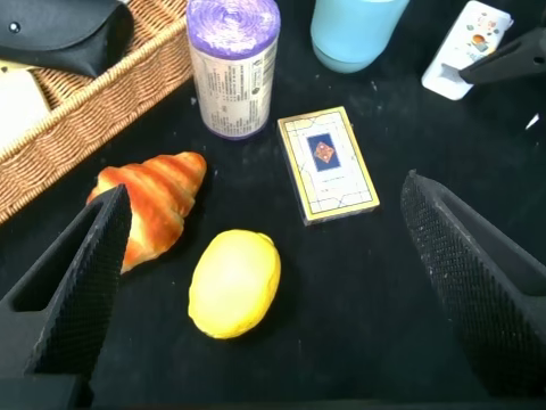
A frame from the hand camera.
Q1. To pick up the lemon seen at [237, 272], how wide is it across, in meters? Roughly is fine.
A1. 0.06

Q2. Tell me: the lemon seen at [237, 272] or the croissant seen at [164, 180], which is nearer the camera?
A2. lemon

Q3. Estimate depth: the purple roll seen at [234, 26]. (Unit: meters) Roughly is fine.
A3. 0.24

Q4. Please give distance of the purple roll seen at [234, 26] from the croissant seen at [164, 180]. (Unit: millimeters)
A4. 123

